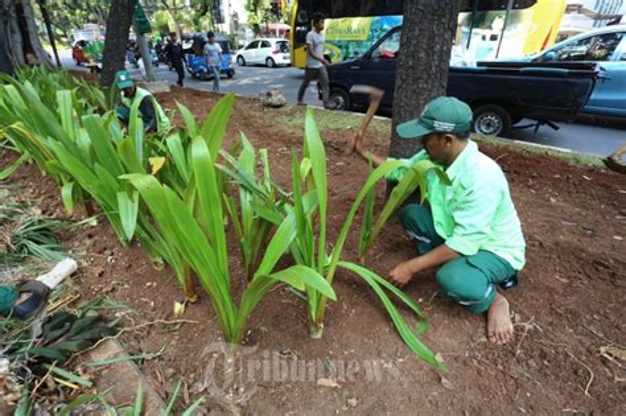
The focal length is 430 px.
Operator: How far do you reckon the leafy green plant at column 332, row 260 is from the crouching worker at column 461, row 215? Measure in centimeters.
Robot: I'd say 48.4 cm.
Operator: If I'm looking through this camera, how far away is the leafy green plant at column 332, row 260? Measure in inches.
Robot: Around 52.3 in.
